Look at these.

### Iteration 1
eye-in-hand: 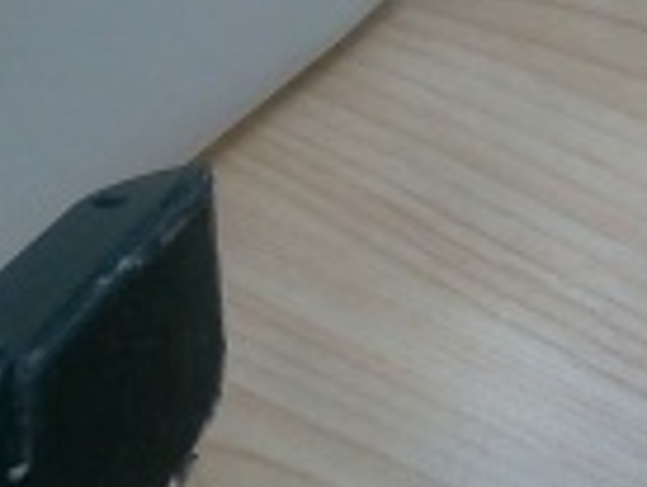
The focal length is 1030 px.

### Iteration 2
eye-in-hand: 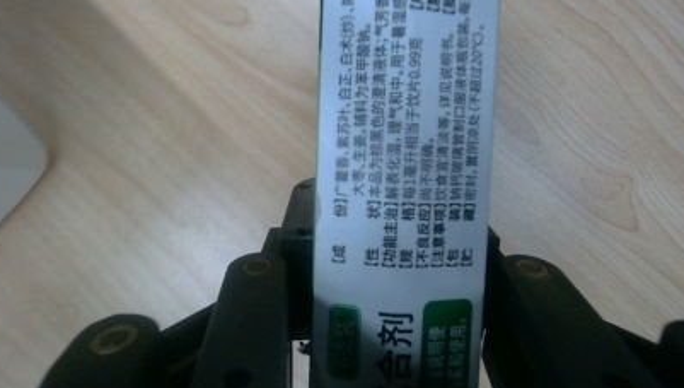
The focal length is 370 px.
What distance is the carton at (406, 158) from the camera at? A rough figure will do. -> 7cm
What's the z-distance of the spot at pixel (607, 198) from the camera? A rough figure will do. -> 19cm
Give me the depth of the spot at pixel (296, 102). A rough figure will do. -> 18cm
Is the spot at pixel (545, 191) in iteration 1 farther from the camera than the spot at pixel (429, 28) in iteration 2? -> yes
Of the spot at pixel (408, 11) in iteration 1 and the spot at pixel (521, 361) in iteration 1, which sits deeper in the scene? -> the spot at pixel (408, 11) in iteration 1
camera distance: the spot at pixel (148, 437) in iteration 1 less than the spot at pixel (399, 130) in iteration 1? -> yes
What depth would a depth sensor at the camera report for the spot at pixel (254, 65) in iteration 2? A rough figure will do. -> 18cm
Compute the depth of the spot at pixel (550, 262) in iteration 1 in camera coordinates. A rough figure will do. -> 17cm
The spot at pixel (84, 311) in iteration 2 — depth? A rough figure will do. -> 18cm
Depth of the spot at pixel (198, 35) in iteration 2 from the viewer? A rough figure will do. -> 18cm
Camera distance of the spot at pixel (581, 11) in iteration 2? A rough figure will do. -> 18cm
